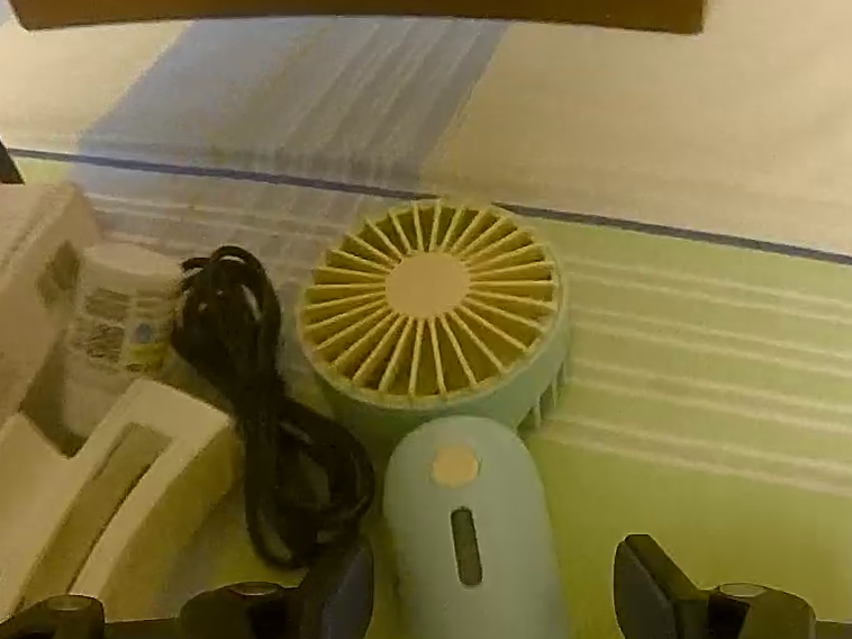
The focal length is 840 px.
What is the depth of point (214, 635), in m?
0.082
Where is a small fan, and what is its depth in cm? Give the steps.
Position in the image: (440, 307)
Edge pixels: (300, 340), (564, 299)
Apparent size = √((564 - 300)² + (340 - 299)²) = 267 px
Actual size ≈ 6.2 cm
Distance = focal length · actual size / apparent size = 840 · 6.2 / 267 = 19.5 cm
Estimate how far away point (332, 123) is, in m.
0.291
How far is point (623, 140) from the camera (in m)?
0.269
